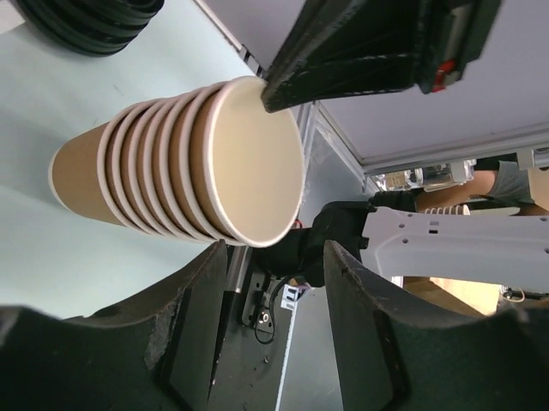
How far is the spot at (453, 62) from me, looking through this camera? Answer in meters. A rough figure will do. 0.16
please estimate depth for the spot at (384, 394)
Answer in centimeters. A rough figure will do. 7
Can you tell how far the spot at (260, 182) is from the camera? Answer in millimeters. 197
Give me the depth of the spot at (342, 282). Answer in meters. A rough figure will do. 0.10
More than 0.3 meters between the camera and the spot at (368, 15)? no
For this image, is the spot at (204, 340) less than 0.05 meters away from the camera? no
